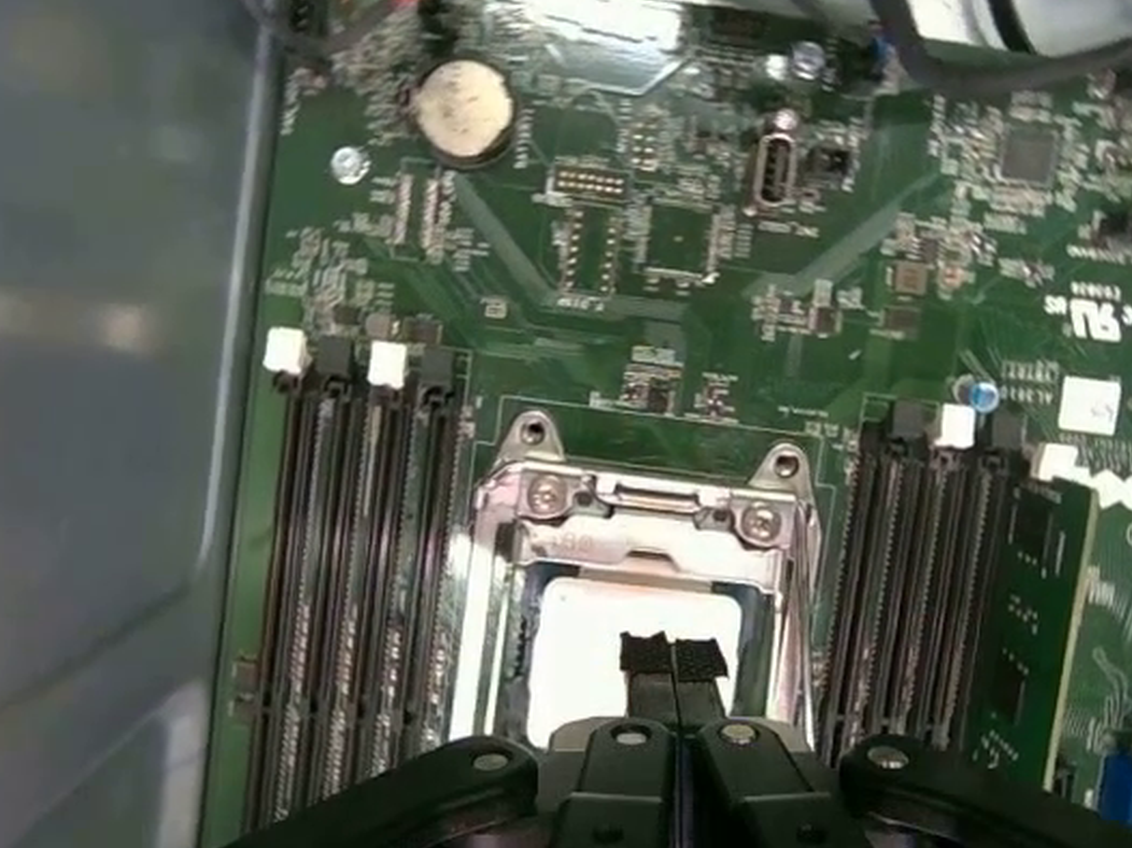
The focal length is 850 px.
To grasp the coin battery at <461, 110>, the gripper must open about 2.3 cm.
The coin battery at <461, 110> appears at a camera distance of 17.7 cm.
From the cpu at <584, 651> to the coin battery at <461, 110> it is 11.6 cm.
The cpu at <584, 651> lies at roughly 17.9 cm from the camera.
